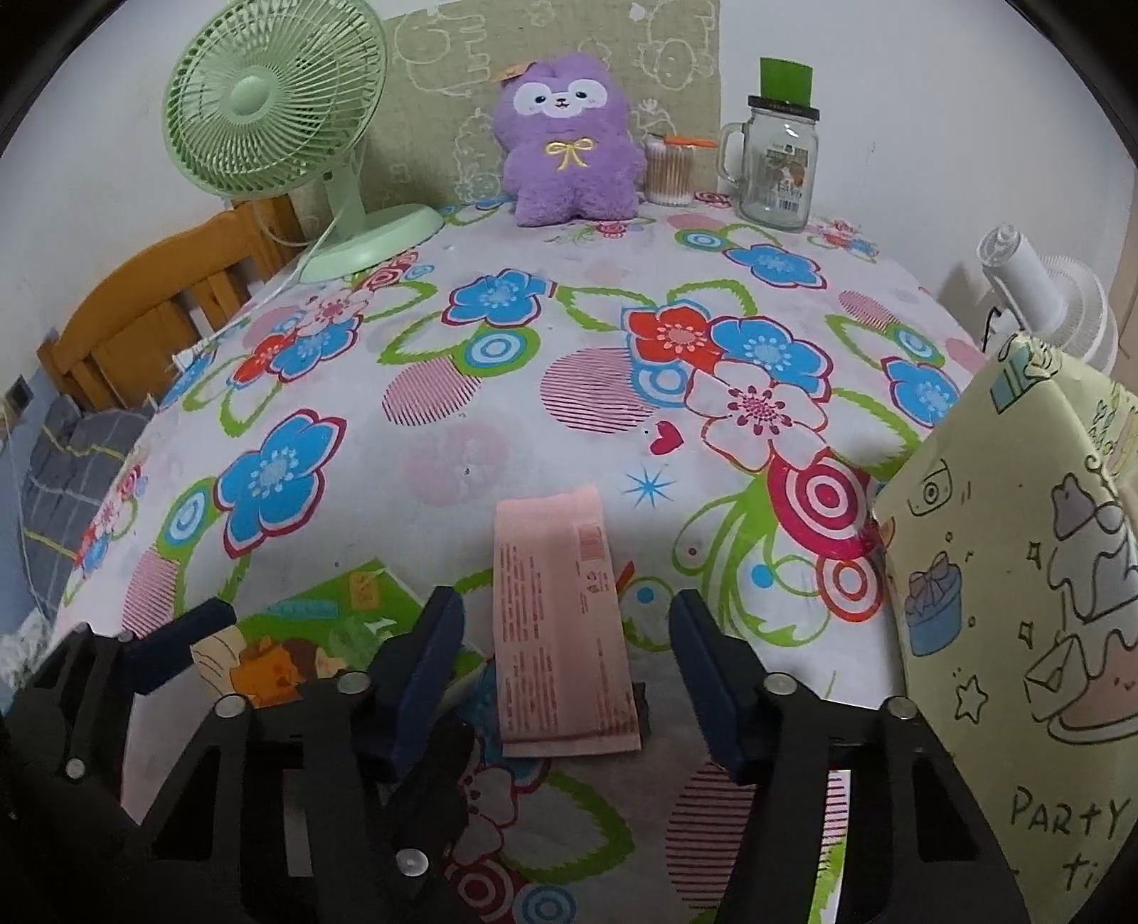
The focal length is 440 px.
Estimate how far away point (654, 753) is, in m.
0.108
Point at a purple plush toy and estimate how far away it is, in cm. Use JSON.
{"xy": [566, 143], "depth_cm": 30.6}
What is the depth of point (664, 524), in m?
0.155
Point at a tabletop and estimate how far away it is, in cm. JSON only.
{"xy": [442, 441], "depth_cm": 19.0}
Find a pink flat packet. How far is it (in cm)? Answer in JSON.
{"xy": [559, 630], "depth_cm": 12.6}
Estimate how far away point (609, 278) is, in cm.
27.5
